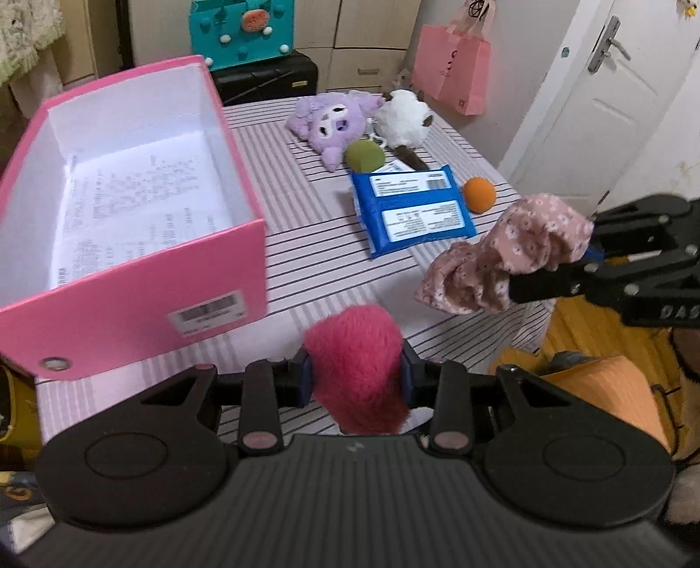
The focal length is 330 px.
how far is it the floral fabric scrunchie located at x=508, y=258 to the purple plush toy located at x=333, y=122
Measure in inches.
Answer:
11.1
how far is it the pink box located at x=131, y=210 to the red fluffy ball located at x=357, y=372
Measure in inches.
Answer:
11.6
how far is it the orange ball located at x=479, y=195 to the blue packet located at x=411, y=210
Measure in inches.
Answer:
4.0
how far is it the striped tabletop located at x=315, y=258 to the green ball located at x=365, y=158
Measure in inches.
Answer:
5.2
how far is it the white plush toy located at x=405, y=120 to pixel x=264, y=123
Measure in inches.
Answer:
7.4
